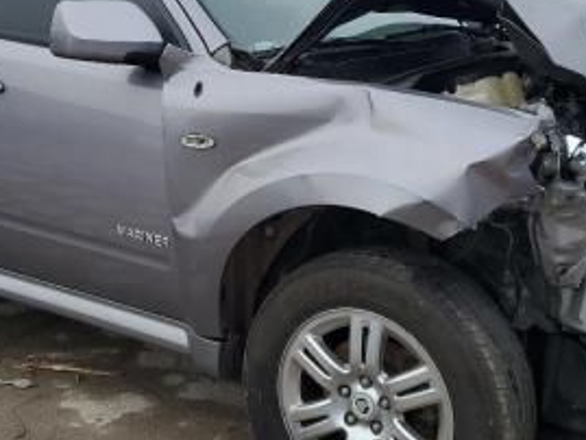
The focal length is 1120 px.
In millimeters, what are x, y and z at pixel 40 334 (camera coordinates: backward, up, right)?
(-4486, -461, -1019)

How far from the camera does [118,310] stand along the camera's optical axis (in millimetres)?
3556

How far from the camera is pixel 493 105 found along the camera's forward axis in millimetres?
2954

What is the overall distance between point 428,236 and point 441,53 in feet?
2.88

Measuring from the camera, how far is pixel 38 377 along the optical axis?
4100 millimetres

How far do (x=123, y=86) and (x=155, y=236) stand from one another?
1.52 ft

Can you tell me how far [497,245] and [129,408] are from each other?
60.7 inches

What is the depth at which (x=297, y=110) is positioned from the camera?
121 inches

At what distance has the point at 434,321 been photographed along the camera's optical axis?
2850 mm

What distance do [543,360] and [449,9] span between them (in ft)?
3.71

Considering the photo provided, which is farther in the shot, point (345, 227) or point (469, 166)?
point (345, 227)

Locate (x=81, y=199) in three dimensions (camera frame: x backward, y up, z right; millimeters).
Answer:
(-3480, 65, -663)

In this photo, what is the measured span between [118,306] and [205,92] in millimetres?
794

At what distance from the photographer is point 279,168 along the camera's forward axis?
10.0 ft

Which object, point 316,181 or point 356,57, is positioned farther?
point 356,57

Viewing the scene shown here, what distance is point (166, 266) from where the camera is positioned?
11.0ft

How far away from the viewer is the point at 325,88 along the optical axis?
3059mm

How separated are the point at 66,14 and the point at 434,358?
54.5 inches

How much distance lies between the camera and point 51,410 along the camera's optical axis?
3848 millimetres

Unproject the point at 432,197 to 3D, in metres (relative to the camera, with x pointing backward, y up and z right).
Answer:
(-2.73, 0.06, 0.34)

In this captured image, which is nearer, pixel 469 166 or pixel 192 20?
pixel 469 166
